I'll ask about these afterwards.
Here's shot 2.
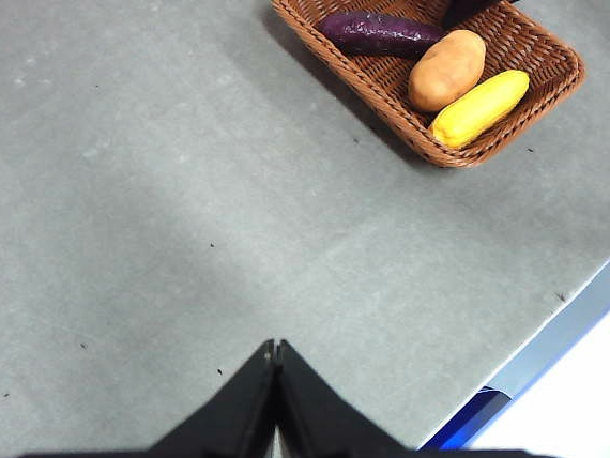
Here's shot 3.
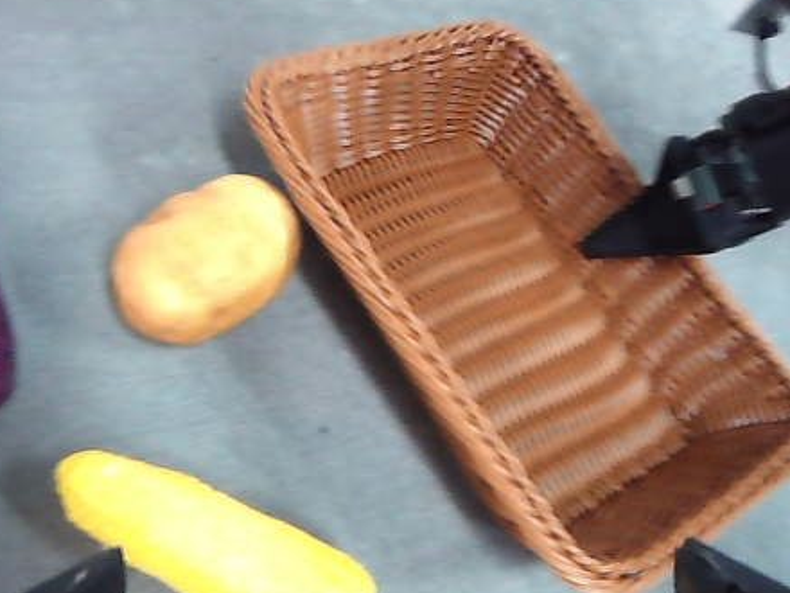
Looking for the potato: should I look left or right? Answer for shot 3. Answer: Left.
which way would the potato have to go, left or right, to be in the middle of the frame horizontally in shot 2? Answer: Left.
